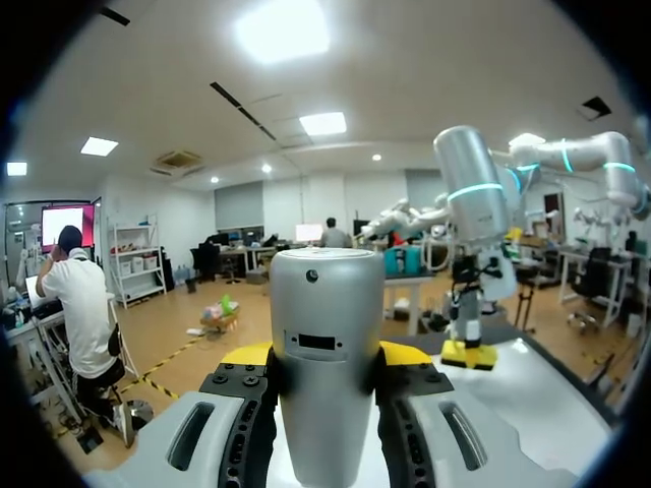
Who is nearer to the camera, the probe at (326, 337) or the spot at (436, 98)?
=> The probe at (326, 337) is the nearer one.
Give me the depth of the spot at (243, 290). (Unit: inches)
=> Maybe 153.3 inches.
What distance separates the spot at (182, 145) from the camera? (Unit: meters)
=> Somewhere near 2.540 meters.
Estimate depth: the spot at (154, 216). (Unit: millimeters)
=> 3482 millimeters or so.
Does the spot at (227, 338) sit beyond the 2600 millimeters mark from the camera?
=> no
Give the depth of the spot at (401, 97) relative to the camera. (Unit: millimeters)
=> The depth is 2005 millimeters.
